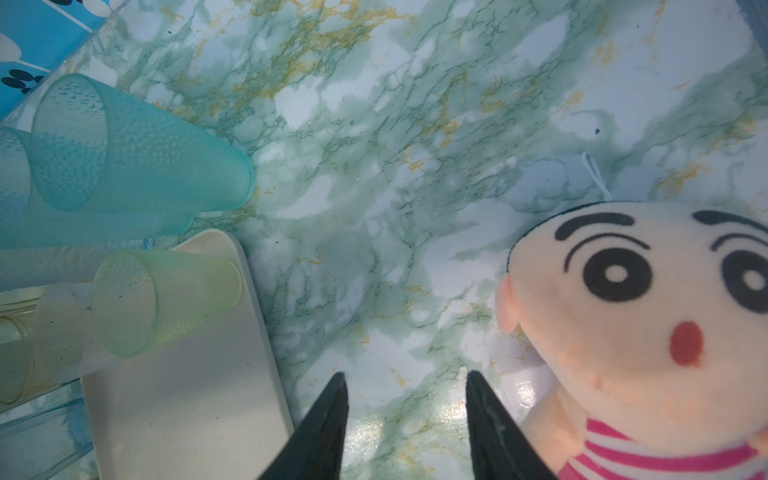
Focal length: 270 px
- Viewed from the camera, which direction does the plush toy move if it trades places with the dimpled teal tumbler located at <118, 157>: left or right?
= left
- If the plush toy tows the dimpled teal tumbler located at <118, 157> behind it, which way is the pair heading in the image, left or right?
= right
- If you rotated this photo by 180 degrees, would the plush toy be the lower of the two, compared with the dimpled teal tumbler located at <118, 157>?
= no
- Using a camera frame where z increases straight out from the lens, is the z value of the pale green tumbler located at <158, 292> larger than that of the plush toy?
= yes
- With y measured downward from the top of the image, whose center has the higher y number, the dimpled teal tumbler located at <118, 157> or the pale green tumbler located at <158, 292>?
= the pale green tumbler
